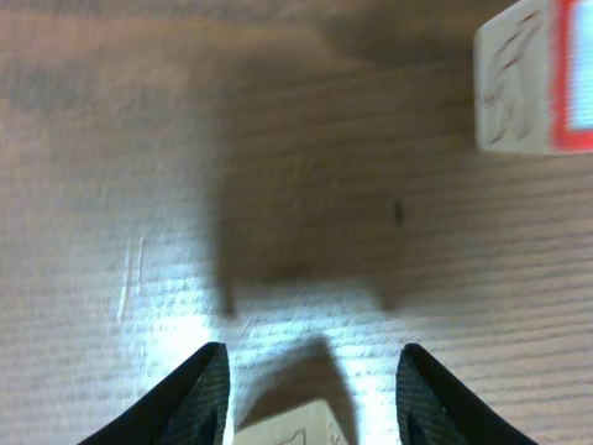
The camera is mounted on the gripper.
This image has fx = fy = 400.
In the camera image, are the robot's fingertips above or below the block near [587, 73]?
below

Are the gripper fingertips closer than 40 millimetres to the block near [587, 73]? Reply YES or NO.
NO

